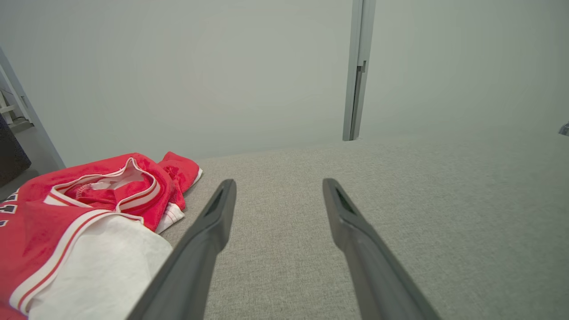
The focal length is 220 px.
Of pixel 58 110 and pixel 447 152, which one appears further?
pixel 58 110

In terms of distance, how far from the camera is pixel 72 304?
15.4cm

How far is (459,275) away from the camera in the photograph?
19.9 centimetres

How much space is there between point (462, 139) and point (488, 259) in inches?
13.77

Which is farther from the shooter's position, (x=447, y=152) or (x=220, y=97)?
(x=220, y=97)

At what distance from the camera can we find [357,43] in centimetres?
65.1

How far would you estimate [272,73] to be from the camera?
2.164 feet

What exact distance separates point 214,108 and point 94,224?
561 millimetres

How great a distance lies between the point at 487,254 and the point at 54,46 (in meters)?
1.000

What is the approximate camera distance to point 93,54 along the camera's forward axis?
22.56 inches

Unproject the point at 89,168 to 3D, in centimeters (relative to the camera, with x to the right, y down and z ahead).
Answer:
(-29.5, -0.4, 31.6)

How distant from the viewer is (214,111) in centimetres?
69.3

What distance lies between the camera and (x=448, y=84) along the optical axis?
0.741 m

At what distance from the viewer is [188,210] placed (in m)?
0.302

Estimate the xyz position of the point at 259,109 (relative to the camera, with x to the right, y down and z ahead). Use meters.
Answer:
(-0.081, -0.201, 0.708)

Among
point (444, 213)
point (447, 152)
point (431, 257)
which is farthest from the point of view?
point (447, 152)

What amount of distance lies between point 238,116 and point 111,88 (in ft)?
1.237

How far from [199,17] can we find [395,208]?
661 mm

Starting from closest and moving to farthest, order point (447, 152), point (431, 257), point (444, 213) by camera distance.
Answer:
point (431, 257)
point (444, 213)
point (447, 152)

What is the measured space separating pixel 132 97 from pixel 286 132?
489mm

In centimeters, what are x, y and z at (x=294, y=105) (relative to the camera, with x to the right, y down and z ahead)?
(3.4, -21.7, 71.5)

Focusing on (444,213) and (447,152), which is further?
(447,152)

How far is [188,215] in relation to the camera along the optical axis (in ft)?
0.957
